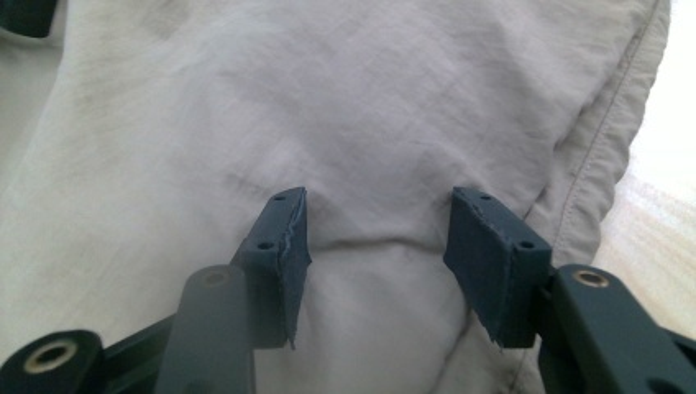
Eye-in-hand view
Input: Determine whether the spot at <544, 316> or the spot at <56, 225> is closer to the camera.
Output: spot at <544, 316>
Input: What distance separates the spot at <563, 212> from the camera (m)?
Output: 0.112
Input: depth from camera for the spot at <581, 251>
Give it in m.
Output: 0.099
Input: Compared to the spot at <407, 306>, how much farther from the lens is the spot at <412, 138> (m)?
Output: 0.029
